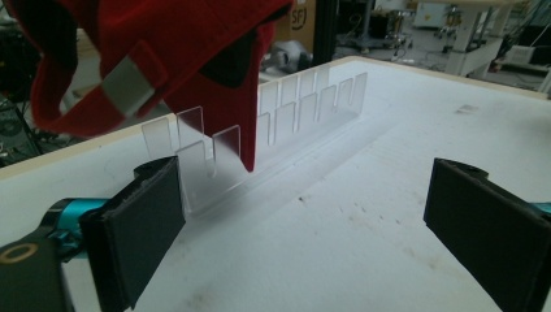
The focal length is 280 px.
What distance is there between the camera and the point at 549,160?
35.5 cm

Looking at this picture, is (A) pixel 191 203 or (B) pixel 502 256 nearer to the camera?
(B) pixel 502 256

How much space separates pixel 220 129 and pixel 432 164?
26.3cm

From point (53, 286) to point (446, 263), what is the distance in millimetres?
252

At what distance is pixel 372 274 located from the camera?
212mm

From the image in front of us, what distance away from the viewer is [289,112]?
0.318 m

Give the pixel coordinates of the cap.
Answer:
(163, 59)

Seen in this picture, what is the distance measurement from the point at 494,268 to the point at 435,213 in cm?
2.3

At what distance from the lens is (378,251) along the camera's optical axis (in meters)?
0.232

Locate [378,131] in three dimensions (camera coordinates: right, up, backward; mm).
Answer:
(157, 37, -429)

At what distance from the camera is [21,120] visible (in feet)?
4.377

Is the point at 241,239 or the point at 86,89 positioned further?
the point at 86,89

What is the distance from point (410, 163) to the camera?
13.90 inches

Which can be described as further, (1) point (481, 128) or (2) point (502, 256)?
(1) point (481, 128)

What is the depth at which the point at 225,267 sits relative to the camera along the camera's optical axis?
21.9 centimetres

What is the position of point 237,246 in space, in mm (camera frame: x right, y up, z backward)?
(-32, -75, -236)

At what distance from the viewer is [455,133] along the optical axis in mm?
427

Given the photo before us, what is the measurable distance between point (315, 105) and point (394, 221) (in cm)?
16.2
